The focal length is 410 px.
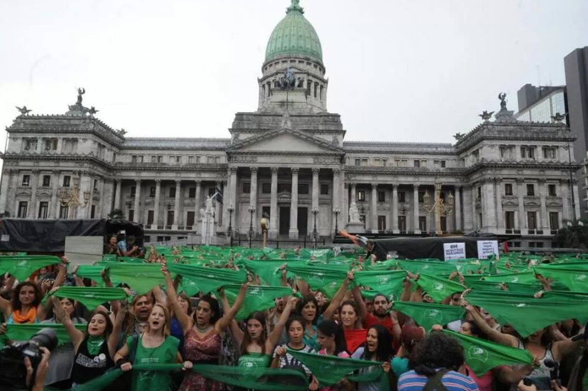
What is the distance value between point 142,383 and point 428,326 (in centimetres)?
482

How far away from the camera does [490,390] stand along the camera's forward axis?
18.2 ft

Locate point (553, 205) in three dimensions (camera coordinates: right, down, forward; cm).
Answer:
(3756, 144, 5899)

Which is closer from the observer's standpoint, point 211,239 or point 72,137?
point 211,239

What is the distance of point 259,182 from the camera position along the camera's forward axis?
203 ft

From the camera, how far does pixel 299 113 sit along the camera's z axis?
65.4 meters

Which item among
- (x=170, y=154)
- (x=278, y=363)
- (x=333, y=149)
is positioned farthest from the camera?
(x=170, y=154)

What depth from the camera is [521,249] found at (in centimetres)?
4984

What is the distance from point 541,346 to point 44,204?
6800cm

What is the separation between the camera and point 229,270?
28.1 ft

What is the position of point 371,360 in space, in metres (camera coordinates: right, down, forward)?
(1.10, 2.34, 5.77)

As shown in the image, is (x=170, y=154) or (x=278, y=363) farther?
(x=170, y=154)

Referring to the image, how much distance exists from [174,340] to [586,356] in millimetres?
5221

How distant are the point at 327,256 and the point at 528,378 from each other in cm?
1632

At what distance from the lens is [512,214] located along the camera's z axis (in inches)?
2319

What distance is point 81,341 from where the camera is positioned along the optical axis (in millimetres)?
5868

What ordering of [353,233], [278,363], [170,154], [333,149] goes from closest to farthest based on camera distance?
1. [278,363]
2. [353,233]
3. [333,149]
4. [170,154]

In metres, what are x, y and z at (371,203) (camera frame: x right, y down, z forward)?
(12.35, 1.28, 64.44)

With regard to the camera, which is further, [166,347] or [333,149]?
[333,149]

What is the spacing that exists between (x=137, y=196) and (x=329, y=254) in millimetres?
49299

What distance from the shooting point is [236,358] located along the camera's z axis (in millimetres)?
6492

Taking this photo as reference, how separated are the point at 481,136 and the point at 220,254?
49331 mm

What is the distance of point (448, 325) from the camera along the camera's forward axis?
8.11m
